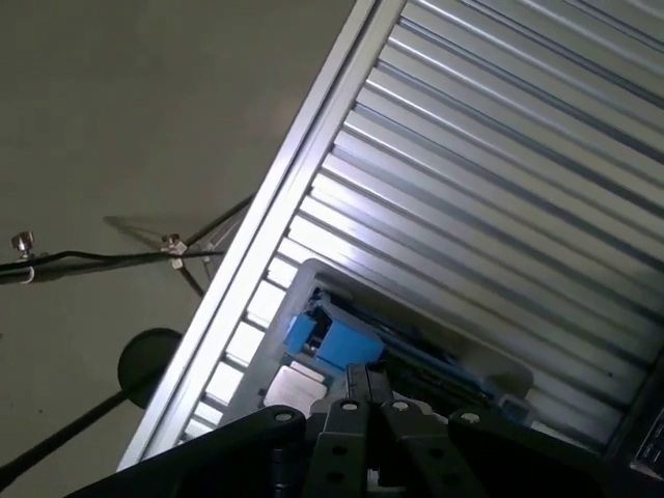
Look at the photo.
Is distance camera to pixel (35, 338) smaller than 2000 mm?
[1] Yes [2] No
1

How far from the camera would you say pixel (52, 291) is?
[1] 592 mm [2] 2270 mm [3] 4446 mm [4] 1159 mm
4

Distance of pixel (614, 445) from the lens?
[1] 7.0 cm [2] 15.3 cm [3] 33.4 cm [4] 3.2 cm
3

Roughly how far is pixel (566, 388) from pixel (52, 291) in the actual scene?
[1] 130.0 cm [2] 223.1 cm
1

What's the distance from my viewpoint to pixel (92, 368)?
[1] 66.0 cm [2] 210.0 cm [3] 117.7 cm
3

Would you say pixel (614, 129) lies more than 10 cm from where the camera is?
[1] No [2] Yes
2

